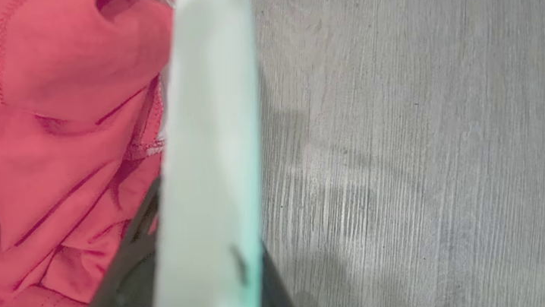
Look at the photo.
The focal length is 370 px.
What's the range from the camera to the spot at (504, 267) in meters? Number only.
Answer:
0.412
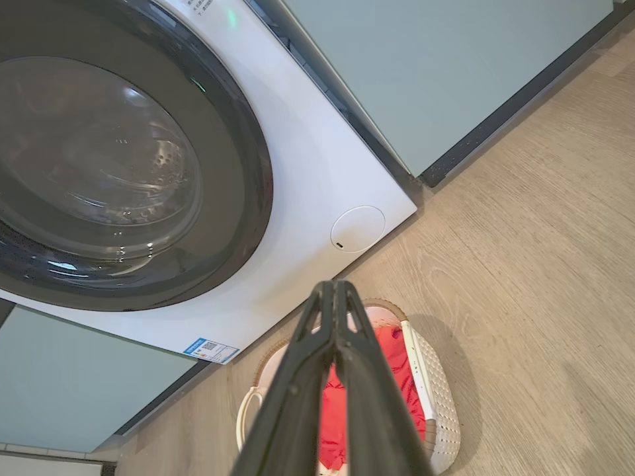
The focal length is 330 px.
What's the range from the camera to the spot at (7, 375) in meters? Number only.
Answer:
0.669
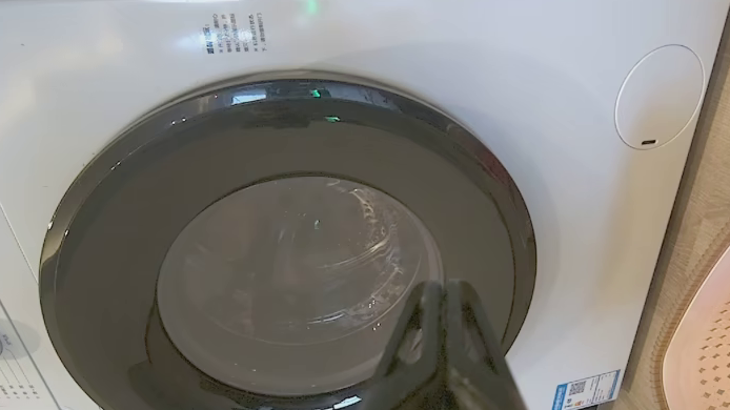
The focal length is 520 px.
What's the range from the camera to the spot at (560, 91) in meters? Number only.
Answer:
0.495
